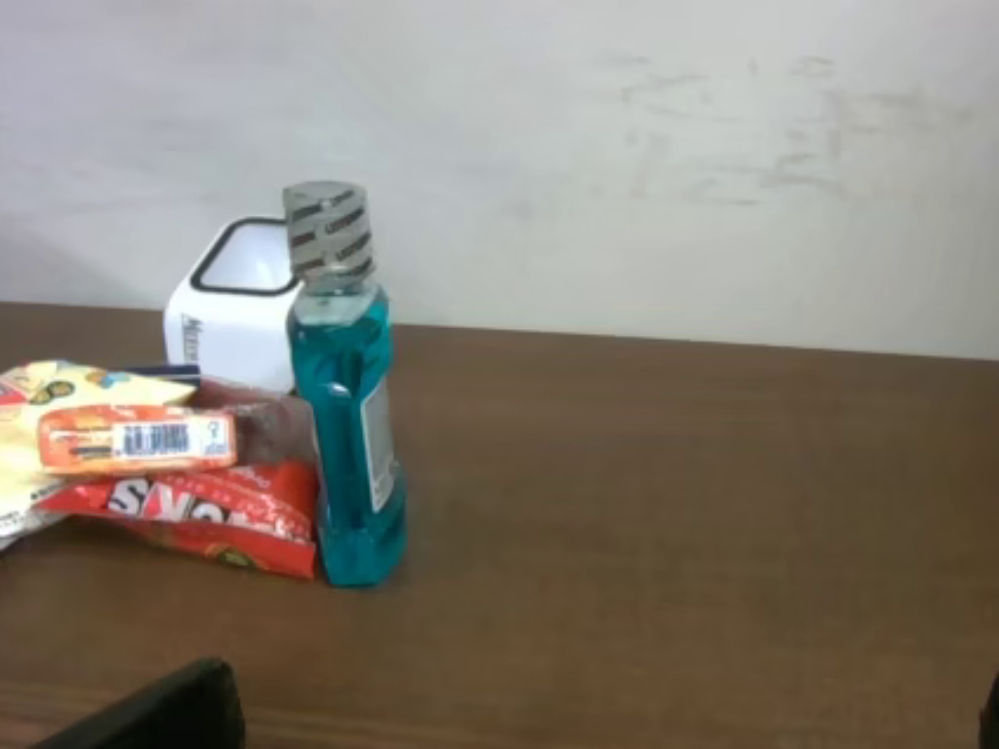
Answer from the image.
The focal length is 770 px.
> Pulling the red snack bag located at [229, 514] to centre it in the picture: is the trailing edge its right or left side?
left
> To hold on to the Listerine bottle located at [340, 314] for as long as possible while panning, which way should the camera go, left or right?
left
